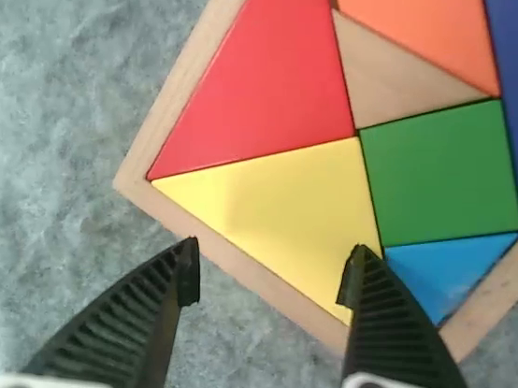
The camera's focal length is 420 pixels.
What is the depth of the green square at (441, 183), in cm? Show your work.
Real size ≈ 3.7 cm
Edges: (429, 113), (451, 237)
Size in pixels = sqrt((451 - 429)^2 + (237 - 113)^2) = 126 px
Distance = focal length * real size / size in pixels = 420 * 3.7 / 126 = 12.3 cm
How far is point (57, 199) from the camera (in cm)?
18.2
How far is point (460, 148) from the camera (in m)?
0.121
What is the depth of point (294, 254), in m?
0.144
